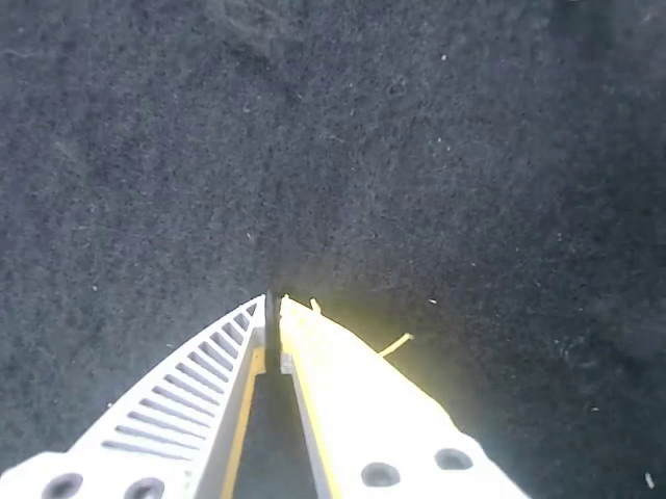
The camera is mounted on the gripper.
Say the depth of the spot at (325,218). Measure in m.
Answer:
Maybe 0.124m.
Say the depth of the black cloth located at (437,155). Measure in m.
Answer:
Maybe 0.122m.
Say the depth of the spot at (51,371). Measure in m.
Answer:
Maybe 0.129m.
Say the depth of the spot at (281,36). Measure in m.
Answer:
Maybe 0.126m.
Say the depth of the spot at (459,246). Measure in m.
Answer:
Maybe 0.121m.
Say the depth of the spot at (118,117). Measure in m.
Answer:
Maybe 0.130m.
